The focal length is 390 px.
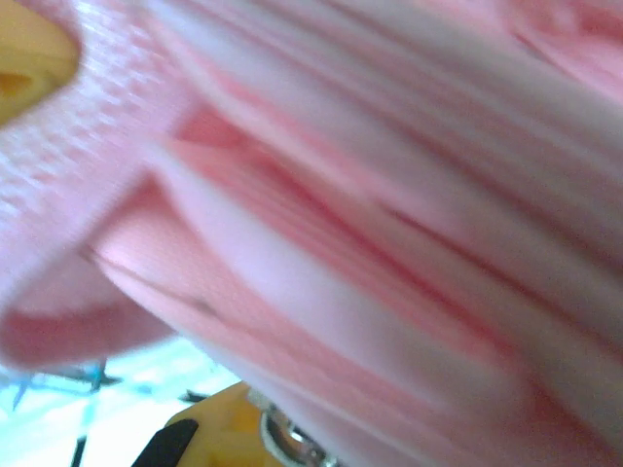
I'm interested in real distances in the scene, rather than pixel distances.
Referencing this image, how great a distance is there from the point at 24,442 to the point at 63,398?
0.067 feet

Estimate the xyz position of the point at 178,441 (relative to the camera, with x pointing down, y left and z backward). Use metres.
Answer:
(0.031, 0.020, -0.058)

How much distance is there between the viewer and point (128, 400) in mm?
143

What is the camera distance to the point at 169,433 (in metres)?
0.060

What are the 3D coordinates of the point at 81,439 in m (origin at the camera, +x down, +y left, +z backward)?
(0.075, 0.086, -0.142)

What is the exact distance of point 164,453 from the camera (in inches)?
2.18

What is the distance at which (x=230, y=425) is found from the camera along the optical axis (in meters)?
0.066

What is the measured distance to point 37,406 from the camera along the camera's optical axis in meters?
0.148

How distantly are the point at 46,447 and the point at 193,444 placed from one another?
12.7 cm

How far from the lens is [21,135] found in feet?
0.224

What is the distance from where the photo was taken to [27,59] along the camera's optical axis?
6.3 cm

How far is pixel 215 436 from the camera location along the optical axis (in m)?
0.061

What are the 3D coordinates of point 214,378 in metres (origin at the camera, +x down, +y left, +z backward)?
(0.052, 0.035, -0.140)

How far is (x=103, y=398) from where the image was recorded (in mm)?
145
